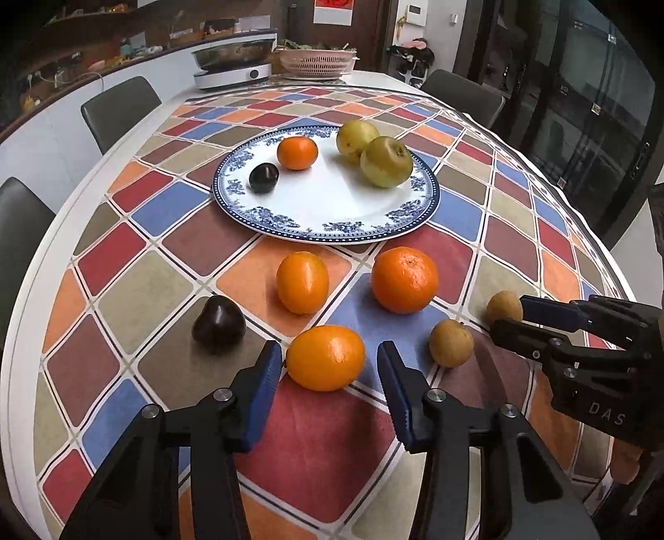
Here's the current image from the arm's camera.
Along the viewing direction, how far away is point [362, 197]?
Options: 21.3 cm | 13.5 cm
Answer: 21.3 cm
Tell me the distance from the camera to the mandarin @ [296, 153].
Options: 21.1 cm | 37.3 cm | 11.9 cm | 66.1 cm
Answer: 21.1 cm
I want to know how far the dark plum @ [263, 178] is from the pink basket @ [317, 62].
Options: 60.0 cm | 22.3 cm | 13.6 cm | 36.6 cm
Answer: 60.0 cm
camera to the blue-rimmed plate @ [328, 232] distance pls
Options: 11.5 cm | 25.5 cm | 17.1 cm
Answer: 17.1 cm
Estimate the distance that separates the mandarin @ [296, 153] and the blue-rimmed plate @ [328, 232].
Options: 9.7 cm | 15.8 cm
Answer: 9.7 cm
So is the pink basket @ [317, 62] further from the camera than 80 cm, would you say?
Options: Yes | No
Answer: No
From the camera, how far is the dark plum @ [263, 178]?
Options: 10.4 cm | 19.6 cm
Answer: 19.6 cm
